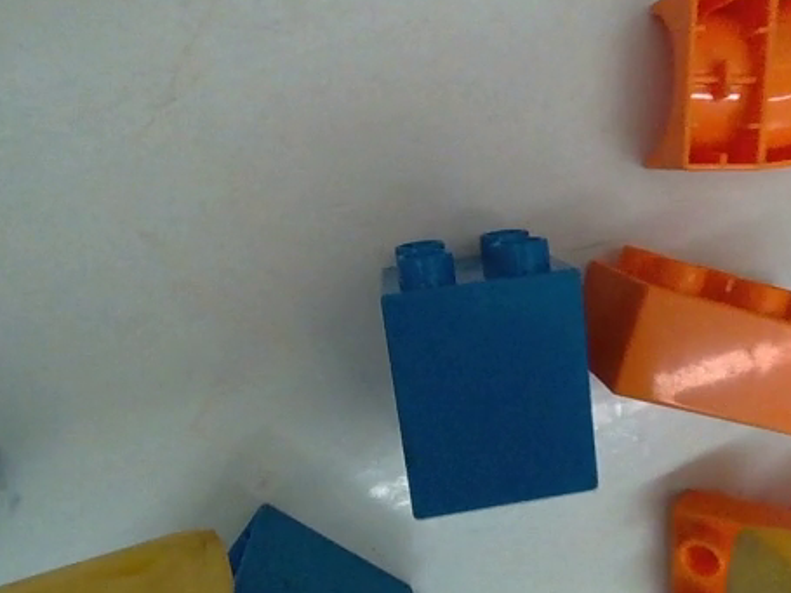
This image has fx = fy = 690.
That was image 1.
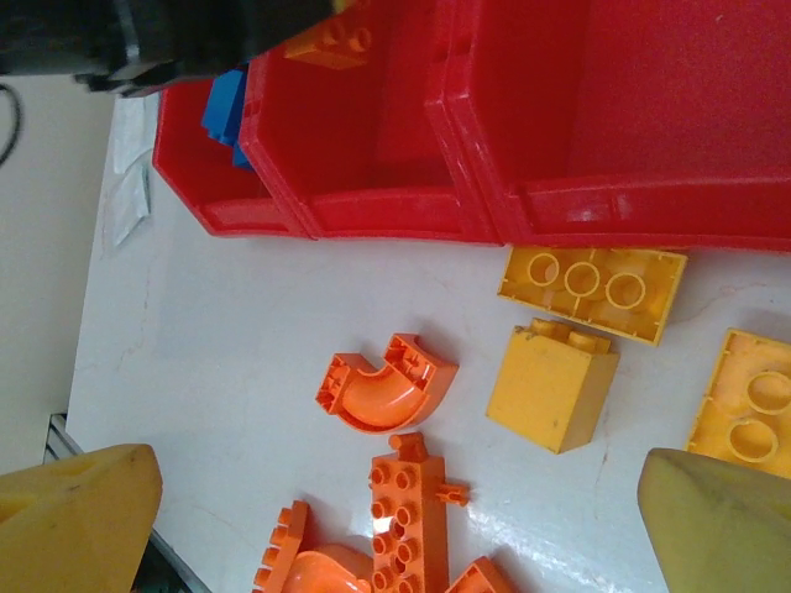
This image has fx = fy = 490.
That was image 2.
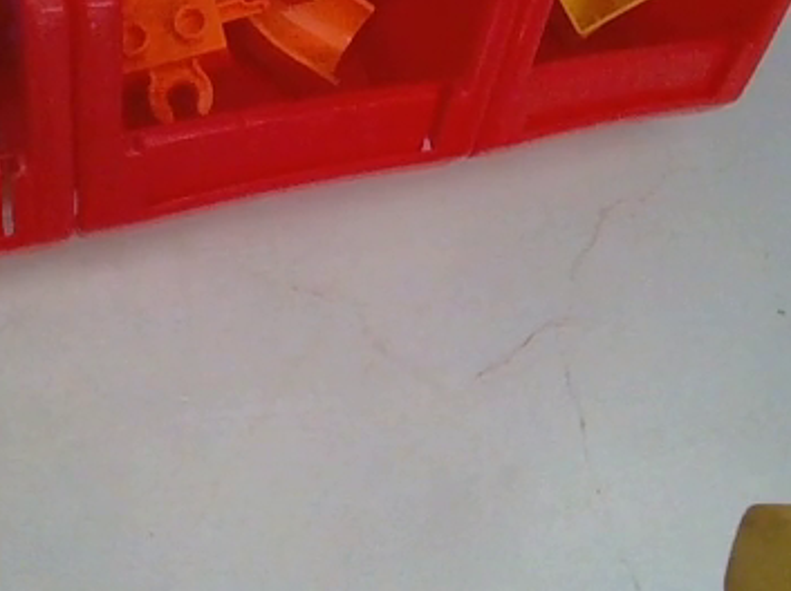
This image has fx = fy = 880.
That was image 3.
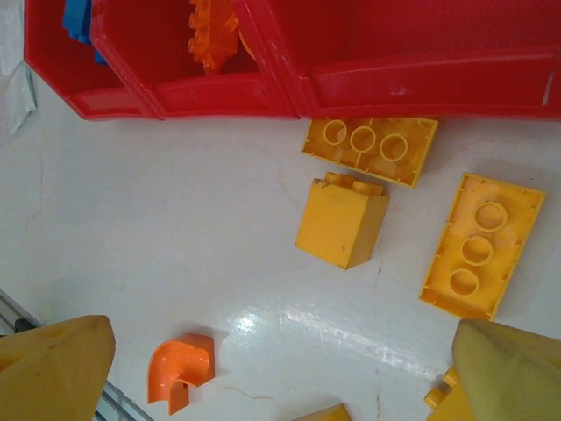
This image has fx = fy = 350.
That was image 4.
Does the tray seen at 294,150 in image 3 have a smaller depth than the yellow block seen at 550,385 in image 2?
nope
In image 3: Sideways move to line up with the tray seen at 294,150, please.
0.3 cm right
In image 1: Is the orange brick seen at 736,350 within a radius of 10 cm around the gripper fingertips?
yep
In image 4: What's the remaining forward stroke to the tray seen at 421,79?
roughly 7.7 cm
